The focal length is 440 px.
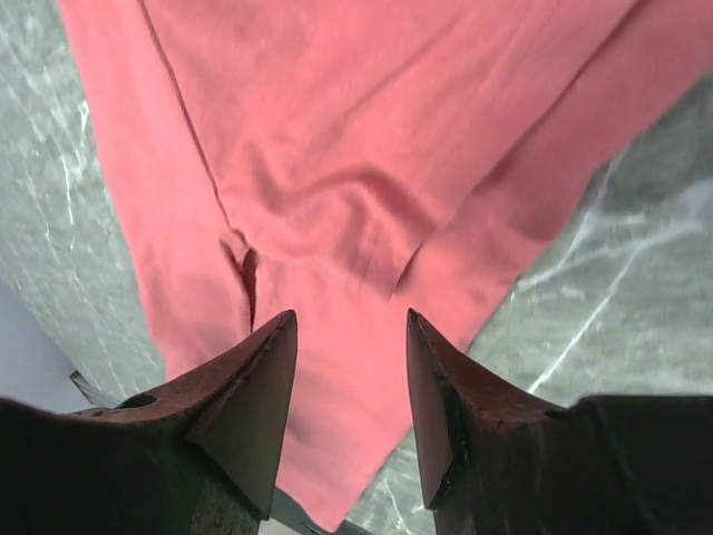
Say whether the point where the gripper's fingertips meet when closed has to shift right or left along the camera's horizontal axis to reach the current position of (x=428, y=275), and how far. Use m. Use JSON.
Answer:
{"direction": "right", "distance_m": 0.035}

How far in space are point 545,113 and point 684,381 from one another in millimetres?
125

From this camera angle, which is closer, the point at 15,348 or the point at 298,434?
the point at 298,434

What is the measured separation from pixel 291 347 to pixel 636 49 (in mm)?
132

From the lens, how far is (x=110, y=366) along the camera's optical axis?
0.60 metres

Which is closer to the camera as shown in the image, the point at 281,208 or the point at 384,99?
the point at 384,99

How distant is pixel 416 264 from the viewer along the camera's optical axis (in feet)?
0.68

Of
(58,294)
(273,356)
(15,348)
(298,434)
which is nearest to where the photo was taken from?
(273,356)

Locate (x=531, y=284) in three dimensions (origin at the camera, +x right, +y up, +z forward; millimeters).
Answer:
(70, -8, 184)

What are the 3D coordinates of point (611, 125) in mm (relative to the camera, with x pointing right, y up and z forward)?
(76, 43, 134)

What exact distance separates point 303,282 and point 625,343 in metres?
0.16

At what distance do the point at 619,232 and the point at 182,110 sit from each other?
0.652 ft

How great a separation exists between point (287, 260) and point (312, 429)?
209 millimetres

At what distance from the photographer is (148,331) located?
40.2cm

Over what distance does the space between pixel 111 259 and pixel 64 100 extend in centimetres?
14.8

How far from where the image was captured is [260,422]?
9.9 cm

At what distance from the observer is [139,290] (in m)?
0.37

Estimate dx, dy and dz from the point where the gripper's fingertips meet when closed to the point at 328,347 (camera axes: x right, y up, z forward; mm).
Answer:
(-19, -34, 135)

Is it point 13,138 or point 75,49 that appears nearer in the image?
point 75,49

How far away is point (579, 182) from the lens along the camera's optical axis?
0.15 meters

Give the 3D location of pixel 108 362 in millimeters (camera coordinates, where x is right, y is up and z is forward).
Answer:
(-351, -133, 592)

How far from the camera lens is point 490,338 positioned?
0.703 ft

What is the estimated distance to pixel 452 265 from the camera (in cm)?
19.8

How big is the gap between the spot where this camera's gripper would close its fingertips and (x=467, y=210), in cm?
6.6

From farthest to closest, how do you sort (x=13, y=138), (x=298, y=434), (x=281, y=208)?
(x=298, y=434)
(x=13, y=138)
(x=281, y=208)

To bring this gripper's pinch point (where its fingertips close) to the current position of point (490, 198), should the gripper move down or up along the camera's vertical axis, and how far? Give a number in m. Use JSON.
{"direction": "up", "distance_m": 0.044}

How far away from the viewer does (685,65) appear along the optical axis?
117 millimetres
